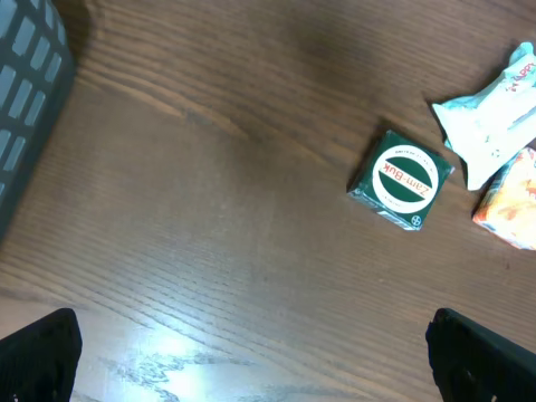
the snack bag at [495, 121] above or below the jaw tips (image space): Above
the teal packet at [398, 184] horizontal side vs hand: Right
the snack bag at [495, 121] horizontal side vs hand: Right
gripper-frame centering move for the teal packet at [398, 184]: Right by 12.1cm; down by 4.6cm
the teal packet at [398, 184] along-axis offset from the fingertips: 20.2cm
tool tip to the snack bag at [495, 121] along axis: 23.1cm
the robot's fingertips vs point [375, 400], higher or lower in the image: Higher
